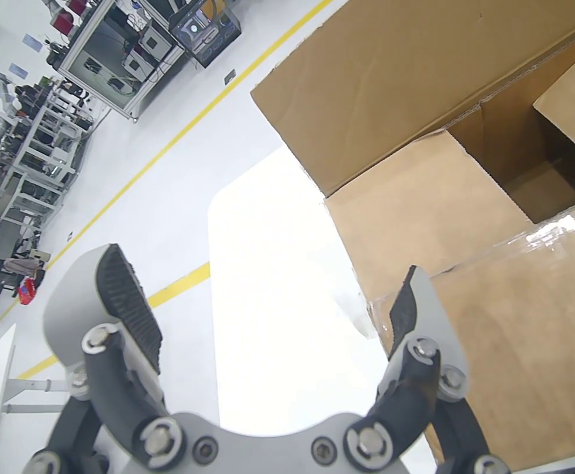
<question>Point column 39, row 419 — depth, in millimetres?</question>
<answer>approximately 1929 millimetres</answer>
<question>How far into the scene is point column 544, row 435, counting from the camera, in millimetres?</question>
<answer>approximately 130 millimetres</answer>
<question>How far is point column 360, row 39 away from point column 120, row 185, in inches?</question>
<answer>approximately 123.9 inches</answer>
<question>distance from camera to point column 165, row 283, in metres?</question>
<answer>approximately 1.732 metres</answer>
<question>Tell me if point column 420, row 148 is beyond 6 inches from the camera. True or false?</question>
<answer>true</answer>
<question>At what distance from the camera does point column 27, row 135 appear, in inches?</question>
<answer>approximately 148.4 inches</answer>
